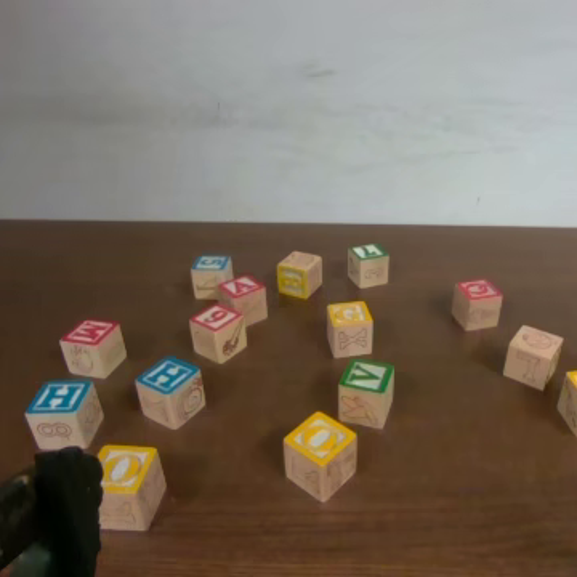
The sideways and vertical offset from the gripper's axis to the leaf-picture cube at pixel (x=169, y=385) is 0.119m to the left and 0.130m down.
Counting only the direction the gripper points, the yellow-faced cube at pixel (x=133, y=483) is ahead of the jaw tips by 0.122m.
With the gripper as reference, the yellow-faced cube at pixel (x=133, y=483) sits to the left.
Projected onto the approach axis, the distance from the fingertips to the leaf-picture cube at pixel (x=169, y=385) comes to 0.201m.
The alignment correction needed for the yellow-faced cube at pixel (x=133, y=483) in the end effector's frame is 0.112m to the left and 0.132m down.
